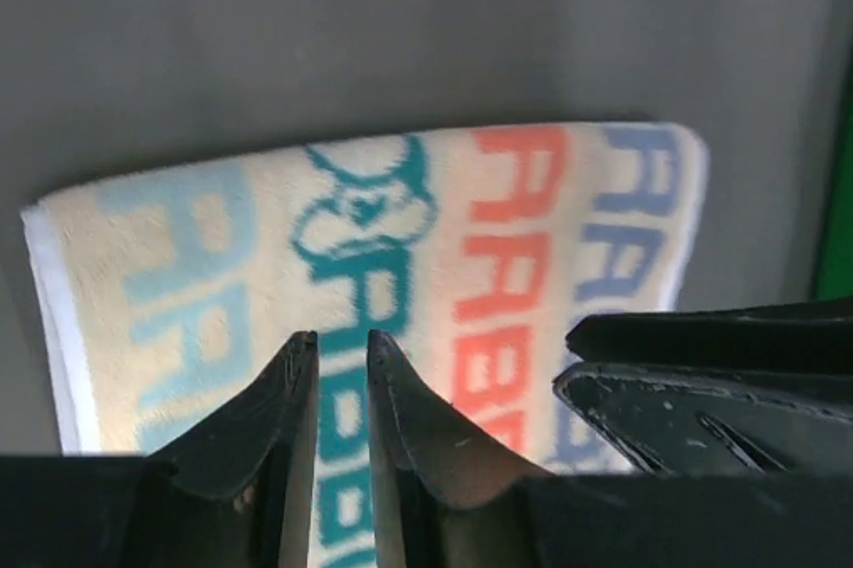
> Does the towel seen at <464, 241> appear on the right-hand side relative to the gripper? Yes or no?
Yes
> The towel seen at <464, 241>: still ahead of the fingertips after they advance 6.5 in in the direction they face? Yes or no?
No
